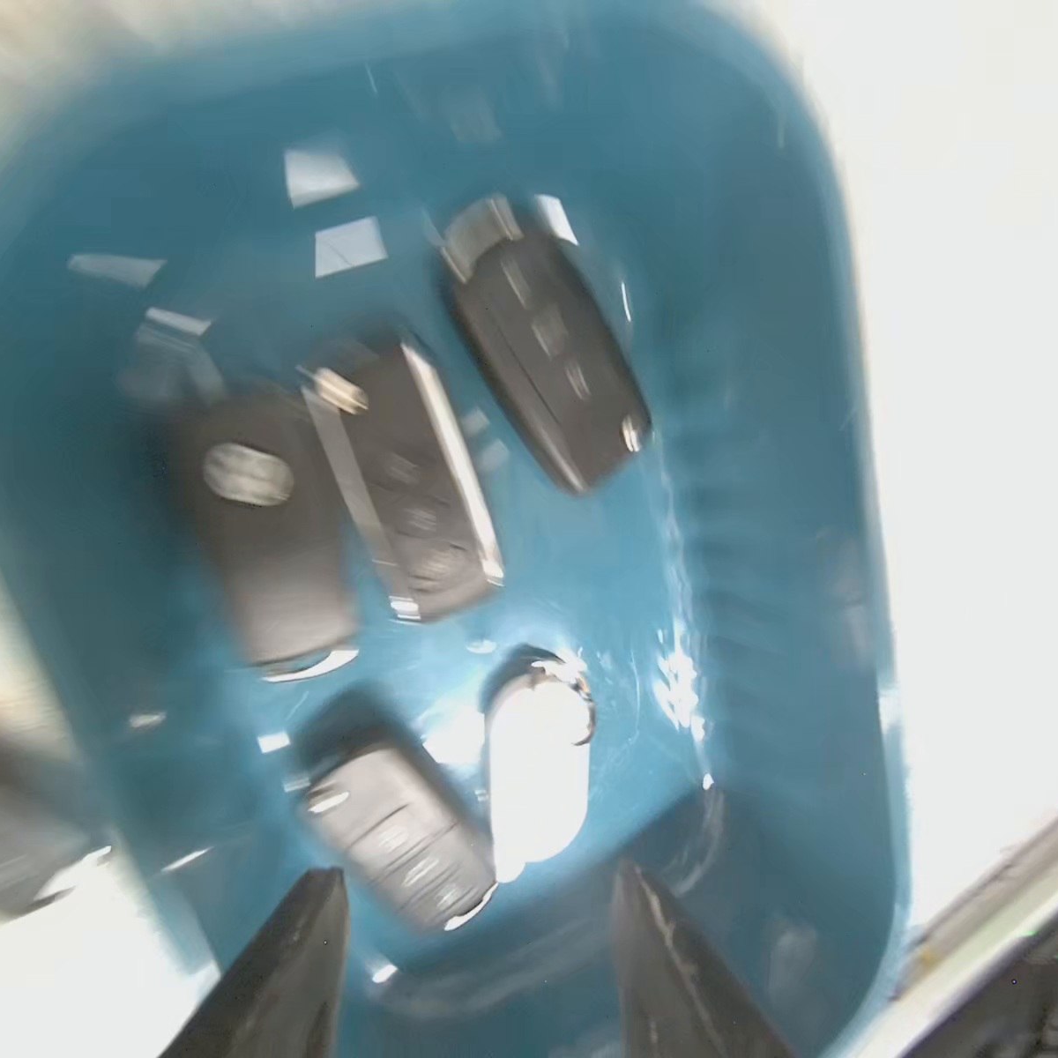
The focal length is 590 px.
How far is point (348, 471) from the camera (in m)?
0.141
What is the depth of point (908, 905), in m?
0.165
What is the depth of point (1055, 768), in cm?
26.4
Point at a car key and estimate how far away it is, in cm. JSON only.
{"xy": [555, 368], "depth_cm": 15.2}
